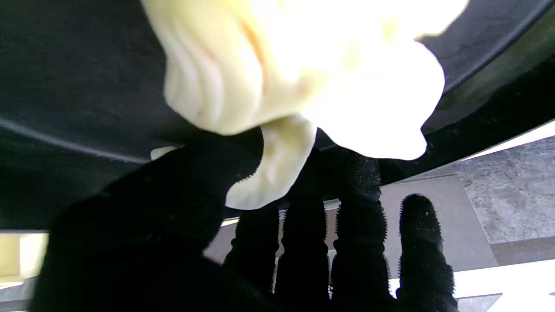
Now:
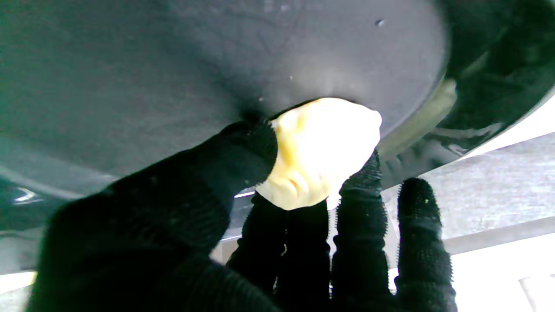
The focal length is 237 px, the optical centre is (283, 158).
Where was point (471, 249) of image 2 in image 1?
out of view
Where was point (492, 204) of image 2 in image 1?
out of view
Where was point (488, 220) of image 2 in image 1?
out of view
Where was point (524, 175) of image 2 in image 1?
out of view
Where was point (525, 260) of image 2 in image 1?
out of view
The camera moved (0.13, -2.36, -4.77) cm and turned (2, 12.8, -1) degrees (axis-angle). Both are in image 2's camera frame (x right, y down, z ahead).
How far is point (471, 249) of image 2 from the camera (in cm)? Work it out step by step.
Same point in image 1: out of view, so can't triangulate
Depth by eye: about 36.4 cm
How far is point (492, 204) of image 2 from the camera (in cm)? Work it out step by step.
Same point in image 1: out of view, so can't triangulate
Depth by eye: about 38.2 cm
